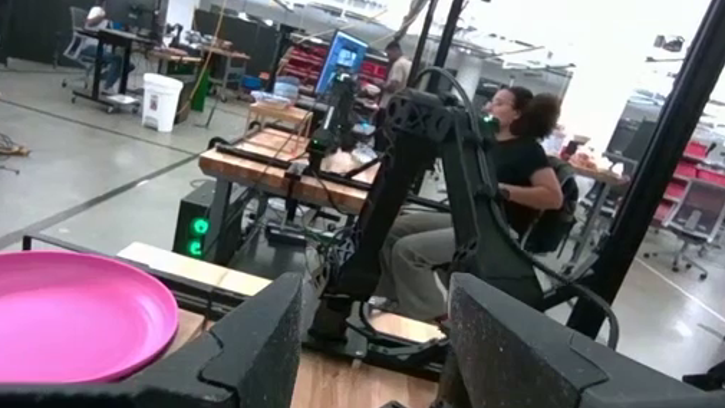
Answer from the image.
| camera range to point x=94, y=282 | 41.5 centimeters. |
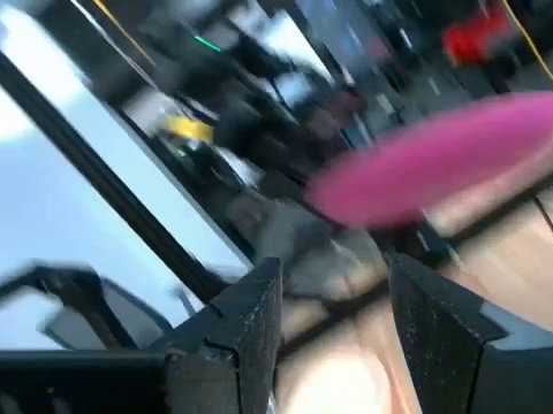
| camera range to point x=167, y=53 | 35.1 centimeters. |
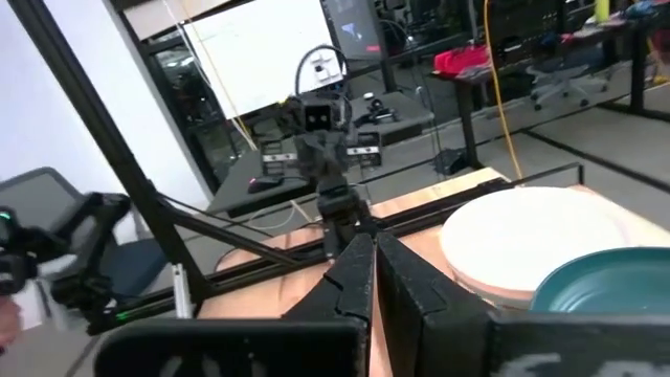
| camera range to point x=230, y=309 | 71.1 centimeters. |
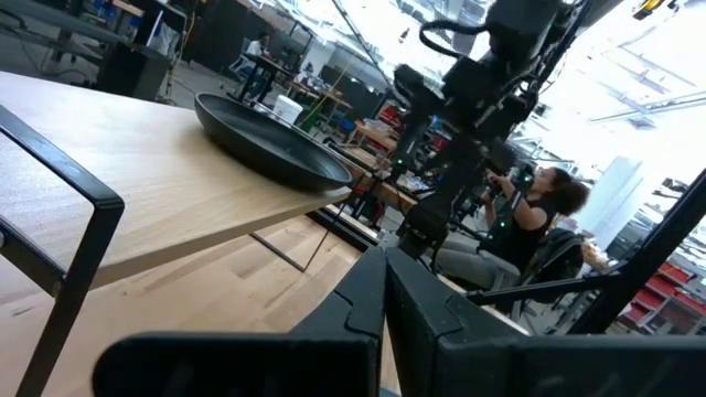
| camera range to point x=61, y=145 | 19.8 centimeters. |
